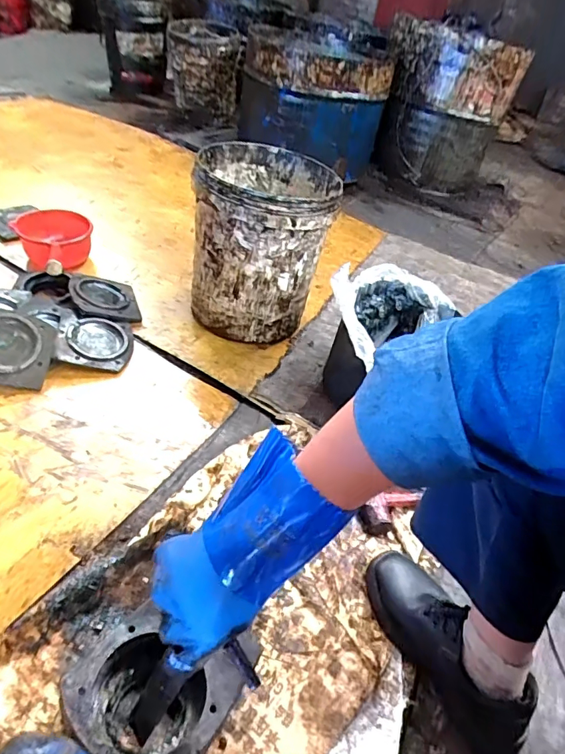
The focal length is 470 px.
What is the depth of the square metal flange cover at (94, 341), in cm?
99.5
